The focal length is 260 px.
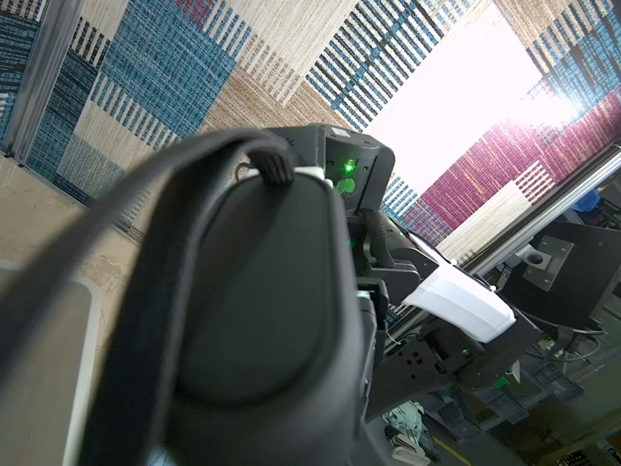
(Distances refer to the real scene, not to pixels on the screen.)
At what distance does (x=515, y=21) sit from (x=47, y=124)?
3.045 feet

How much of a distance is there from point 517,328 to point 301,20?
1.818 ft

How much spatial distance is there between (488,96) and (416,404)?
60.7cm

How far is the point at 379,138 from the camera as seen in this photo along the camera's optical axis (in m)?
0.546

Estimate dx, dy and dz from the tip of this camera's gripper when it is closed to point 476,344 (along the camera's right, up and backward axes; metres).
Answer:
(0.231, -0.093, -0.283)

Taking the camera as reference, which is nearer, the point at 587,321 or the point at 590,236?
the point at 587,321

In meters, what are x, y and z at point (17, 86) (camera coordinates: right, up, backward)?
(-0.571, 0.268, -0.445)

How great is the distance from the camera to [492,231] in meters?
0.639

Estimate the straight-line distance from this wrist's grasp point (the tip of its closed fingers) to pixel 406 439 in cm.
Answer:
4.2

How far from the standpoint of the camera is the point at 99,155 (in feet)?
1.750

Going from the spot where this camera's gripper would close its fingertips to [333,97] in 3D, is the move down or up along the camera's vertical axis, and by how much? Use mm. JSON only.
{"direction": "up", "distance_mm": 297}

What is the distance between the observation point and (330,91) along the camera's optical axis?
1.655 feet

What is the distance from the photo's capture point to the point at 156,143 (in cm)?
53.0

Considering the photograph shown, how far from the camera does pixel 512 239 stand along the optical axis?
0.647 m

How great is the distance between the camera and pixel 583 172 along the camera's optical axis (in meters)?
0.592

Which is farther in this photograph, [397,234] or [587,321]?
[587,321]

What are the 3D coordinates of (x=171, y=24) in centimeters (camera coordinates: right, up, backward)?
(-25.5, 35.8, -44.4)

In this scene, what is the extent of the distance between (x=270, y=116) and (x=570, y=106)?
570mm

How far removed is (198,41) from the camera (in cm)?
45.7

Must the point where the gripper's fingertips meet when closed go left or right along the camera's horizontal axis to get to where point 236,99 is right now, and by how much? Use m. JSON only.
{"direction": "left", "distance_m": 0.140}

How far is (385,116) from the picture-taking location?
1.732ft

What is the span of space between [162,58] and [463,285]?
60.2cm

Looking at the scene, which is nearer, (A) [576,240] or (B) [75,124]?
(B) [75,124]

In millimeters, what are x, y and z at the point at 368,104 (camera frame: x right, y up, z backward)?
(111, 237, -516)

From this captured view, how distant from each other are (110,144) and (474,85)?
74.7 centimetres

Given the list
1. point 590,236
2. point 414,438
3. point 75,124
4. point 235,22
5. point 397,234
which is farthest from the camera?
point 590,236

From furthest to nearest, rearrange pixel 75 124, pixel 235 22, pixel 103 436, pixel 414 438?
pixel 75 124
pixel 235 22
pixel 414 438
pixel 103 436
